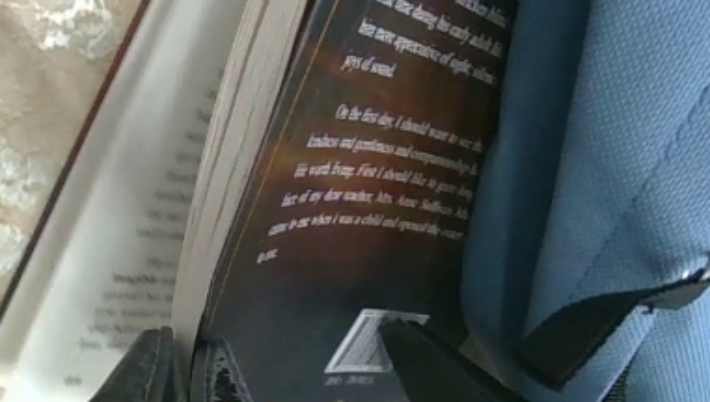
1. Depth estimate for the spot at (632, 116), please. A rough figure will do.
The distance from the camera to the spot at (632, 116) comes out to 16 cm.
2. need distance the book at (360, 134) to the spot at (12, 77)
A rough figure will do.
The vector from the book at (360, 134) to the spot at (12, 77) has a length of 7 cm.
3. Not the pixel distance, the real one: how far is the spot at (172, 175) from the spot at (10, 250)? A rough figure will do.
The straight-line distance between the spot at (172, 175) and the spot at (10, 250) is 4 cm.
4. Check: the spot at (10, 250) nearer than 10 cm to camera?
No
5. Please give distance of the spot at (185, 268) from the spot at (632, 116). A rough figure will do.
distance from the spot at (185, 268) to the spot at (632, 116) is roughly 9 cm
6. Quick one: depth of the book at (360, 134)? A rough figure will do.
The camera is separated from the book at (360, 134) by 17 cm.
